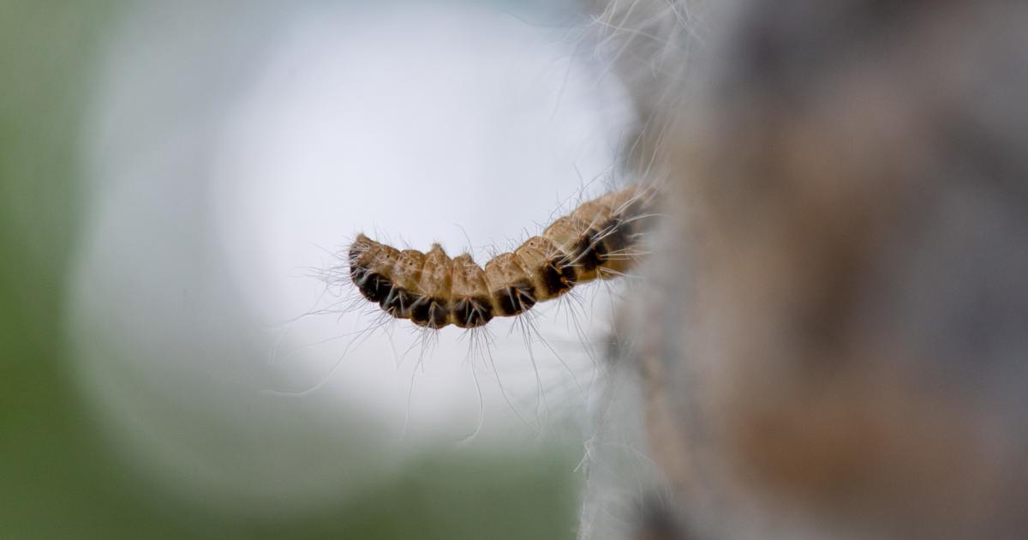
(1) So which is further, the caterpillar body segment or point (896, 278)?
Solution: My answer is the caterpillar body segment.
(2) Need depth of point (937, 417) from the camera. Measure in centimetres.
Solution: About 3.8 centimeters from the camera.
(3) Tell me how far into the scene point (784, 42) sits, measured from the camera. Measure in centimetres.
Solution: Estimated at 4.2 centimeters.
(4) Quick one: depth of point (861, 261)? Measure in centimetres.
Solution: Maybe 4.0 centimeters.
(5) So how far is the caterpillar body segment at (505, 273) from point (784, 42)? Measure in centimetres.
Solution: Approximately 2.4 centimeters.
(6) How far is point (861, 261) located from point (937, 417)? Measure in centimetres.
Solution: It's about 0.7 centimeters.
